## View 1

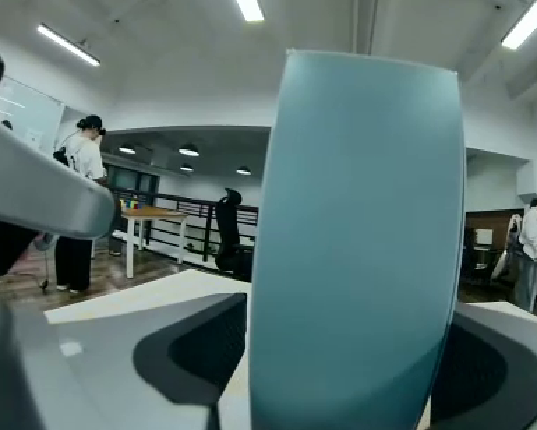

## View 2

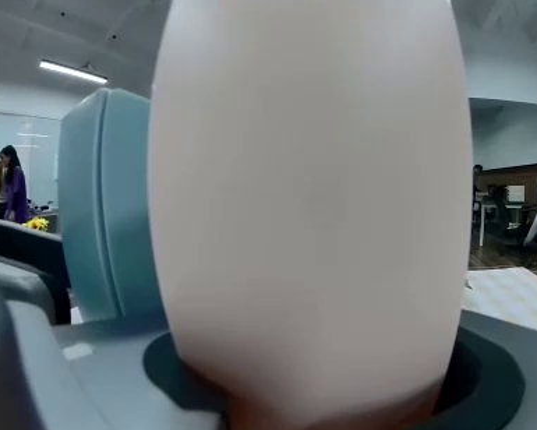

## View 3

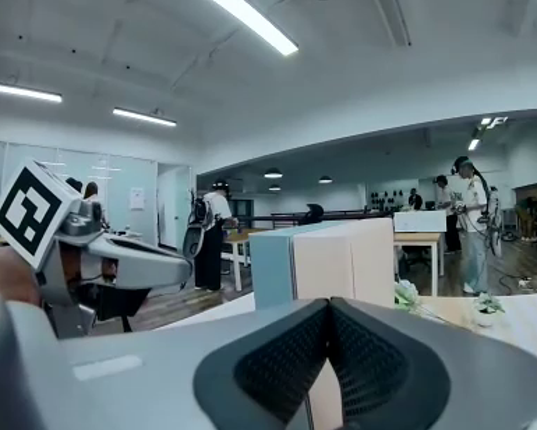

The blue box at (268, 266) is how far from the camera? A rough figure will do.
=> ~23 centimeters
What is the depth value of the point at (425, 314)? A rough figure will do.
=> ~48 centimeters
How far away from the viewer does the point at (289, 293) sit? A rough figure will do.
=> ~22 centimeters
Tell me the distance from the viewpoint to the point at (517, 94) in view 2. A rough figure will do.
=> ~113 centimeters
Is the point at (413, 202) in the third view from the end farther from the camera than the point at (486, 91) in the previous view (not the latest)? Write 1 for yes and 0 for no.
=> 0
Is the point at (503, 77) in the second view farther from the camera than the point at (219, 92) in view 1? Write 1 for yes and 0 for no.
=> 0
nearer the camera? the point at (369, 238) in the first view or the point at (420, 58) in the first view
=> The point at (369, 238) in the first view
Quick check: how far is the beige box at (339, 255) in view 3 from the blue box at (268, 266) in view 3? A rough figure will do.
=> ~8 centimeters
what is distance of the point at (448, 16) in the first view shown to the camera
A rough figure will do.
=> ~118 centimeters
